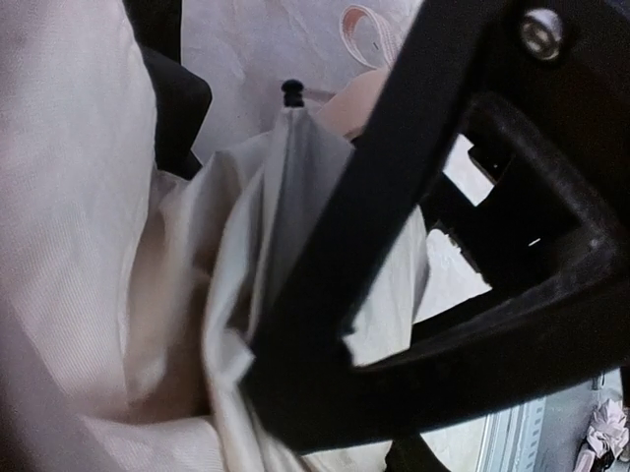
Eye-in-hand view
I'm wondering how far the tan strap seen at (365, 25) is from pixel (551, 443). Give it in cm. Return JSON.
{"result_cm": 43.0}

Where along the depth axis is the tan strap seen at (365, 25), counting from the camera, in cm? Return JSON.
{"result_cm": 16.9}

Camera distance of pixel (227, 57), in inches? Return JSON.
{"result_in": 4.5}

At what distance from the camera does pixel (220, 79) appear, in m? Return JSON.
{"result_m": 0.111}

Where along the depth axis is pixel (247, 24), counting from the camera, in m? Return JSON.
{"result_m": 0.121}

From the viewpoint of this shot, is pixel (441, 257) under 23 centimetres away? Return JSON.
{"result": true}

